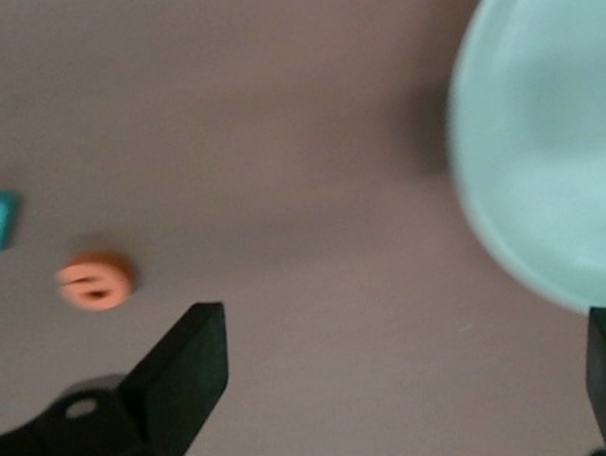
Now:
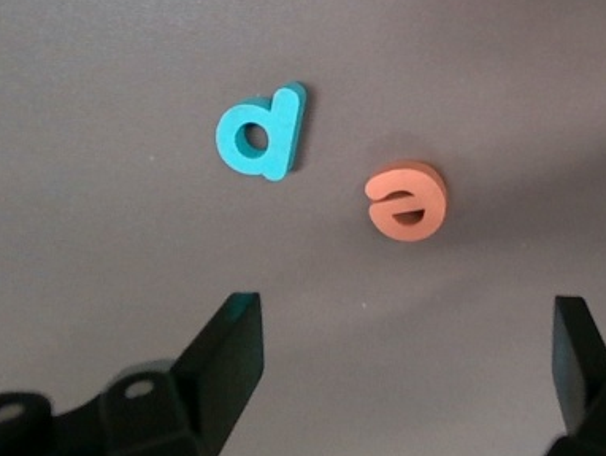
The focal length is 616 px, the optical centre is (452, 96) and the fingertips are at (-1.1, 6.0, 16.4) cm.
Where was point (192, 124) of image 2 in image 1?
out of view
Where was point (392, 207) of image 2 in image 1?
[83, 287]
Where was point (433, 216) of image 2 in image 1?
[116, 297]
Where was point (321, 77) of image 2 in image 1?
[26, 191]
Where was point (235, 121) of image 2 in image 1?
out of view
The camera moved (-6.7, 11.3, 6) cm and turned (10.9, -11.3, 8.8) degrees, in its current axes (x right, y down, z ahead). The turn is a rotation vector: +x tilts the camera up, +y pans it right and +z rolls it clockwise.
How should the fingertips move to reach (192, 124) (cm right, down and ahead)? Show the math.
Match in image 1: out of view, so can't triangulate
Depth by eye ~ 20.2 cm
Right of the camera = (x - centre x) * depth / focal length = (192 - 452) * 20.2 / 616 = -8.5 cm
Down from the camera = (y - centre y) * depth / focal length = (124 - 96) * 20.2 / 616 = 0.9 cm
Offset = (right, down, depth) - fingertips = (-8.5, 0.9, 20.2) - (-1.1, 6.0, 16.4) = (-7.4, -5.1, 3.8) cm
If I closed now, would that point be between the fingertips? no
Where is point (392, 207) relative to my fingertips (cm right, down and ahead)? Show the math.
Match in image 1: (83, 287)
Lens distortion: small
Corrected for the turn = (83, 287) rotated by (-10.9, 11.3, -8.8) degrees = (250, 447)
Shift in y = 447 - 207 = 240 px
Pixels from centre = 447 - 96 = 351 px
Depth = (focal length * move down - pixels from centre * move ahead) / shift = (616 * 11.3 - 351 * 6) / 240 = (6960.8 - 2106) / 240 = 4854.8 / 240 = 20.2 cm
Right of the camera = (x - centre x) * depth / focal length = (392 - 452) * 20.2 / 616 = -2.0 cm
Down from the camera = (y - centre y) * depth / focal length = (207 - 96) * 20.2 / 616 = 3.6 cm
Offset = (right, down, depth) - fingertips = (-2.0, 3.6, 20.2) - (-1.1, 6.0, 16.4) = (-0.9, -2.4, 3.8) cm
If I closed now, would that point be between the fingertips? no
